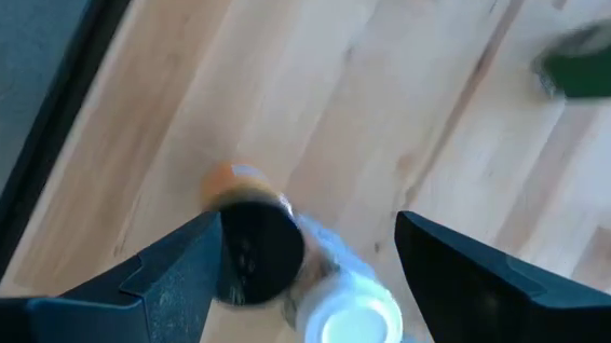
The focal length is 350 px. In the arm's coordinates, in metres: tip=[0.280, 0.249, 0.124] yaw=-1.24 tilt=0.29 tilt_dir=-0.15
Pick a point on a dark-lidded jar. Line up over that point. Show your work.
Dark-lidded jar: pixel (254, 251)
Going straight down, the gripper lands at: (266, 171)
Offset right in the picture ≈ -0.017 m
Offset up in the picture ≈ -0.018 m
Picture right, in the arm's axes = (cos(yaw), sin(yaw)) = (cos(-1.24), sin(-1.24)) = (0.325, -0.946)
Picture up, in the arm's axes = (-sin(yaw), cos(yaw)) = (0.946, 0.325)
Move = offset right * picture right + offset up * picture up = -0.017 * (0.325, -0.946) + (-0.018) * (0.946, 0.325) = (-0.023, 0.010) m
New position = tip + move = (0.280, 0.249) + (-0.023, 0.010) = (0.257, 0.259) m
Length of the move = sqrt((-0.023)^2 + 0.010^2) = 0.025 m
Lined up before moving (within 0.02 m)? 0.025 >= 0.02, so no
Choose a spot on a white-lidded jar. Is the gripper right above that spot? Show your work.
White-lidded jar: pixel (358, 320)
Going straight down, the gripper lands at: (266, 171)
Offset right in the picture ≈ 0.029 m
Offset up in the picture ≈ -0.053 m
Picture right, in the arm's axes = (cos(yaw), sin(yaw)) = (cos(-1.24), sin(-1.24)) = (0.325, -0.946)
Picture up, in the arm's axes = (-sin(yaw), cos(yaw)) = (0.946, 0.325)
Move = offset right * picture right + offset up * picture up = 0.029 * (0.325, -0.946) + (-0.053) * (0.946, 0.325) = (-0.041, -0.045) m
New position = tip + move = (0.280, 0.249) + (-0.041, -0.045) = (0.239, 0.204) m
Length of the move = sqrt((-0.041)^2 + (-0.045)^2) = 0.061 m
Lined up (within 0.02 m)? 0.061 >= 0.02, so no
